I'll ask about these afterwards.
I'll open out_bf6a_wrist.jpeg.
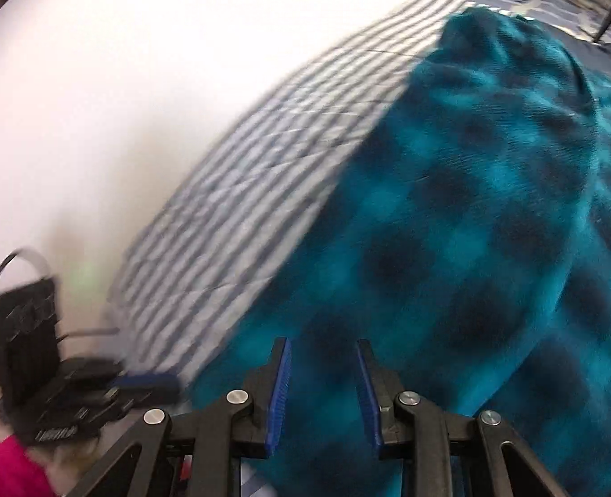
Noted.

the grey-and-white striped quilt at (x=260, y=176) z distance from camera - 13.0 in.
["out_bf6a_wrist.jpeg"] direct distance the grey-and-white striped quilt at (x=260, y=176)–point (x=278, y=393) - 11.2 in.
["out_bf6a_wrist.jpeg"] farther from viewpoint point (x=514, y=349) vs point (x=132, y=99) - Point (x=132, y=99).
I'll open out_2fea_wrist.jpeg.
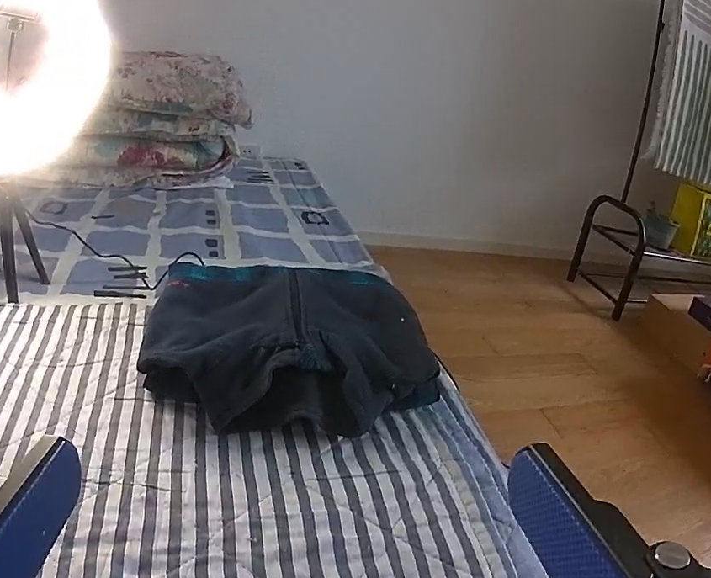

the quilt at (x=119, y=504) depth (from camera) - 14.8 in.
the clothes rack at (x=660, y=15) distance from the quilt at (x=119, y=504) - 98.6 in.
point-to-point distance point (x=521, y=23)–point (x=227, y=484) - 79.8 in.
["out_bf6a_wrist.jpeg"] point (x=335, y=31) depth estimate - 15.3 in.
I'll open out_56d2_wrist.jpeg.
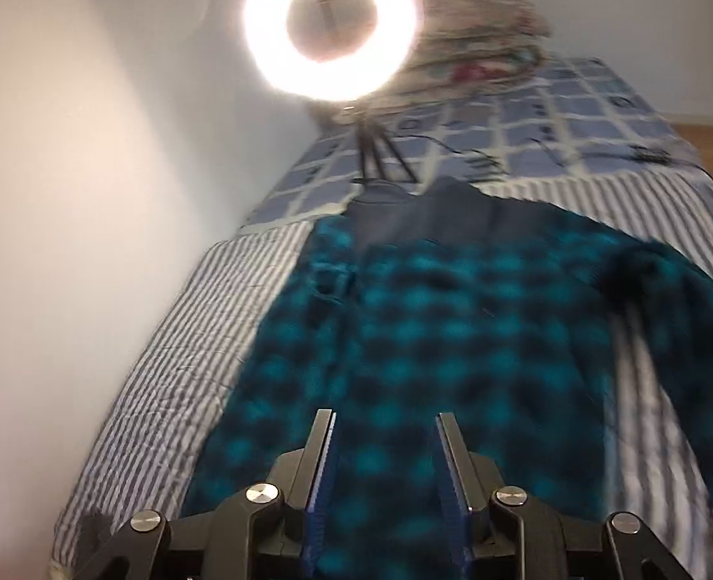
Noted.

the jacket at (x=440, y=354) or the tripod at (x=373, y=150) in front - The jacket.
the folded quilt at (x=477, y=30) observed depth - 33.7 in.
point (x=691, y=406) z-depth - 8.8 in.
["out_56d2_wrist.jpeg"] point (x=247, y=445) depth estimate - 14.8 in.
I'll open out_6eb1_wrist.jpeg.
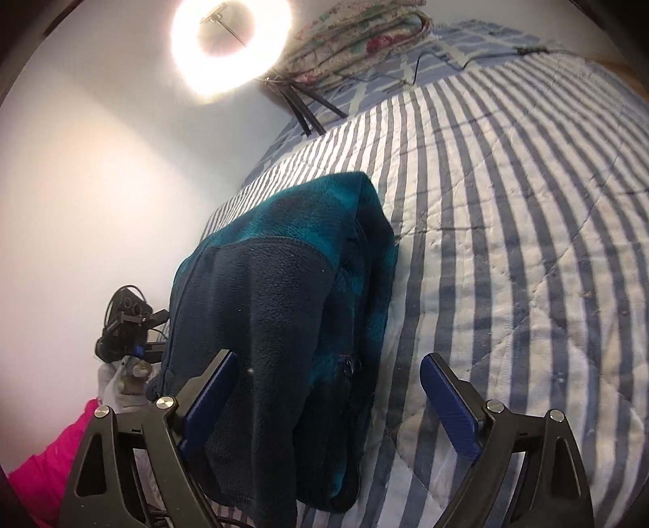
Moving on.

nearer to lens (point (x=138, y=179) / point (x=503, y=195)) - Point (x=503, y=195).
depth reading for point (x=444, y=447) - 3.8 in.
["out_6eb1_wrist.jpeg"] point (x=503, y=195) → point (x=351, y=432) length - 7.4 in.
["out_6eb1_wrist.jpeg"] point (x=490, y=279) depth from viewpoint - 4.9 in.
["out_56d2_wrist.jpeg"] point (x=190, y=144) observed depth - 30.6 in.
